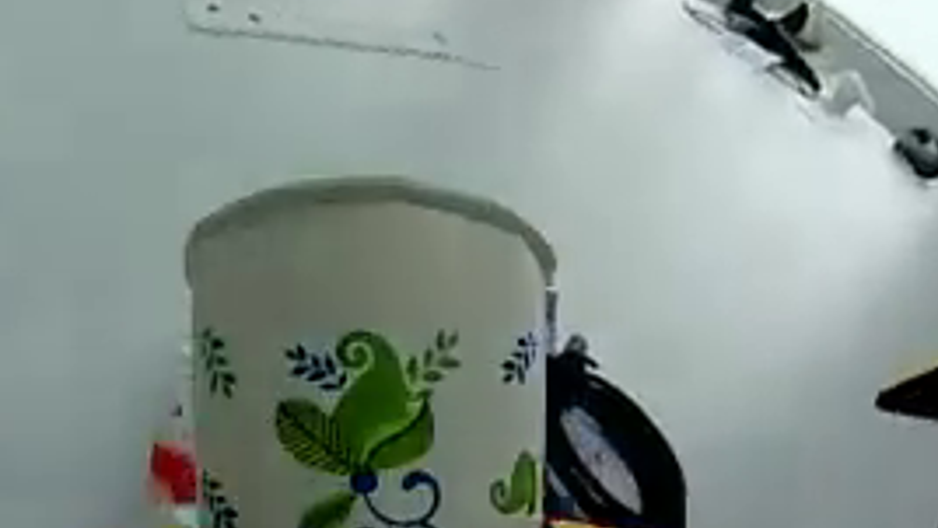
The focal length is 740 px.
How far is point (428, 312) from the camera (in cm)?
10.3
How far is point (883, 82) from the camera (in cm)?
205.5
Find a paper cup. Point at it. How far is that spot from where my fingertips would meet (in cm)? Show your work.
Where the fingertips would meet: pixel (359, 495), depth ≈ 12.4 cm
Paper cup: pixel (369, 312), depth ≈ 10.2 cm
Ahead = object depth - fingertip depth = 10.2 - 12.4 = -2.2 cm
Right of the fingertips ≈ 0.2 cm
Down from the fingertips ≈ -3.6 cm
Straight-line distance = sqrt(ahead^2 + right^2 + down^2) = sqrt((-2.2)^2 + 0.2^2 + (-3.6)^2) = 4.2 cm
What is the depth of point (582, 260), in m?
0.466
